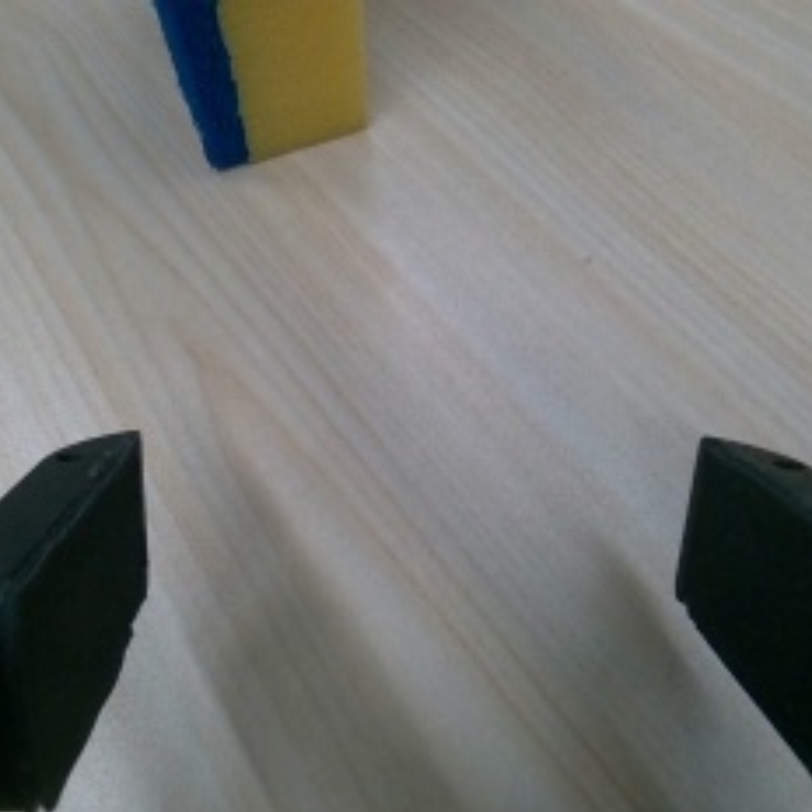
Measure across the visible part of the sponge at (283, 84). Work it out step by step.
Physical span ≈ 3.5 cm
Edge pixels: (183, 84), (365, 84)
Span in pixels = 365 - 183 = 182 px
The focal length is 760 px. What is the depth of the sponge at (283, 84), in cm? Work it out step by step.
Distance from the camera = focal length · physical span / span in pixels = 760 · 3.5 / 182 = 14.6 cm
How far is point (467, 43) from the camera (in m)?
0.165
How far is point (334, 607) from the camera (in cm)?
11.9
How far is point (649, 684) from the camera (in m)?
0.110
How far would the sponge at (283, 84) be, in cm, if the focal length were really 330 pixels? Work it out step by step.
Distance from the camera = focal length · physical span / span in pixels = 330 · 3.5 / 182 = 6.3 cm
